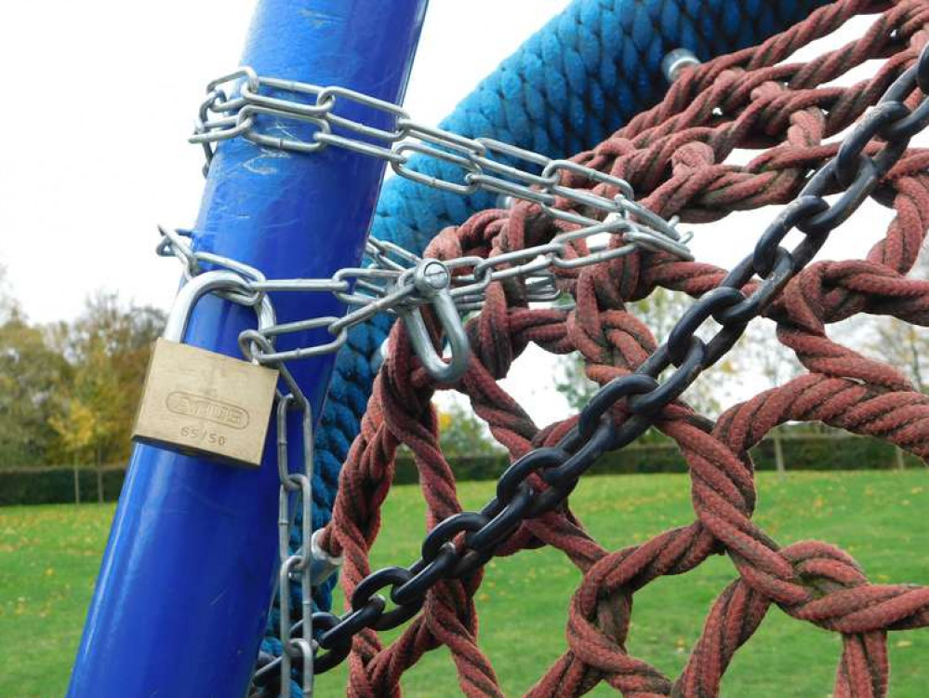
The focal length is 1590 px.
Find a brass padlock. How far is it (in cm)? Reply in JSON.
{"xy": [206, 388], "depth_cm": 62.5}
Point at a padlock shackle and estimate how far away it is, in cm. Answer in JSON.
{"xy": [205, 289], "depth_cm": 64.2}
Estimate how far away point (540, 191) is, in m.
0.706
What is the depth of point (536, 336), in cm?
72.6
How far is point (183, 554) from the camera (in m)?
0.638
